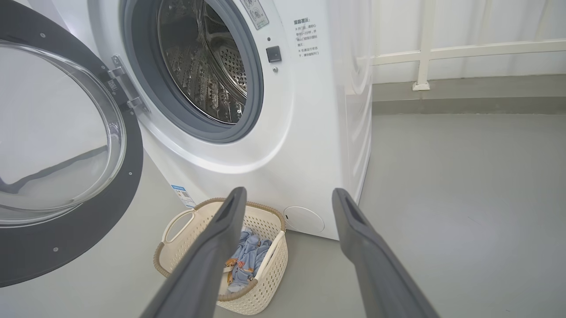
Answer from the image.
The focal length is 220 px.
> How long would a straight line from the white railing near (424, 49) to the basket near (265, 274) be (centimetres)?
approximately 118.3 centimetres
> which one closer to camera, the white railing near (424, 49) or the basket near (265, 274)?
the basket
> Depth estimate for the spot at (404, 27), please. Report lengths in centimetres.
approximately 102.2 centimetres
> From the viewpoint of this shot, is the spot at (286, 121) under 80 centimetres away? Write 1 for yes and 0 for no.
1
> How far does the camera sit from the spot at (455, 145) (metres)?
approximately 0.792 metres
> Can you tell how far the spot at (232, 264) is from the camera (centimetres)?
approximately 54.7 centimetres
